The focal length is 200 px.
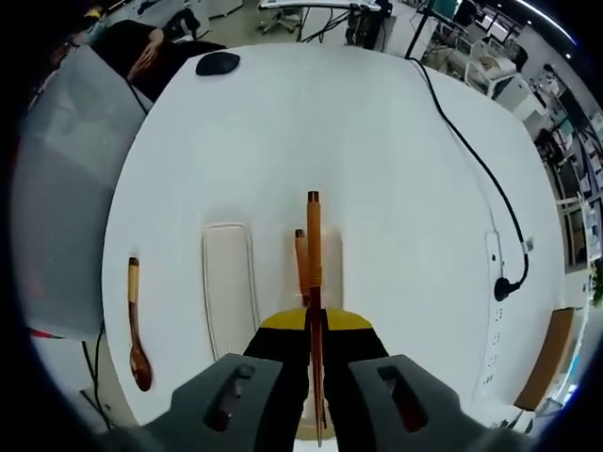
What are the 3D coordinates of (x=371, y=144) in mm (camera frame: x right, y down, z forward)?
(78, -98, 237)

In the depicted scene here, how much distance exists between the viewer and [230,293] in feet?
0.573

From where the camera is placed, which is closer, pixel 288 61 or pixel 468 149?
pixel 468 149

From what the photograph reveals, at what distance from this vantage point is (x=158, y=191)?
7.91 inches

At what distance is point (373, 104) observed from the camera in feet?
0.865

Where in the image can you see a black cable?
[474, 154]

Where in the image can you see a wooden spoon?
(136, 325)

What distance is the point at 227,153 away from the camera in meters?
0.220

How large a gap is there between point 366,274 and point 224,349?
16.6cm

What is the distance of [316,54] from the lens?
306mm

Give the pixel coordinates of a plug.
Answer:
(502,288)

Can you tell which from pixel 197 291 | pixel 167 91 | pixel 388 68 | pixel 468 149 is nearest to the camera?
pixel 197 291

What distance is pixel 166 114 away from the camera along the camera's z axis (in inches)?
9.55

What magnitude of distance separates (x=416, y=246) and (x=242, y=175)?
0.213 meters

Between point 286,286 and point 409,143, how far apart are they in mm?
246

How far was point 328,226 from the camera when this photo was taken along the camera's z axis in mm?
201

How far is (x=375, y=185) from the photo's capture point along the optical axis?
0.220m

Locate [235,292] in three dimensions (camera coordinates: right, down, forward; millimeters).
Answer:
(-75, 70, 175)

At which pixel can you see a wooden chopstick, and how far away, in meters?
(314, 282), 0.118 meters

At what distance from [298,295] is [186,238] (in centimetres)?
13.5

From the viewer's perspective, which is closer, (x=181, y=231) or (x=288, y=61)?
(x=181, y=231)
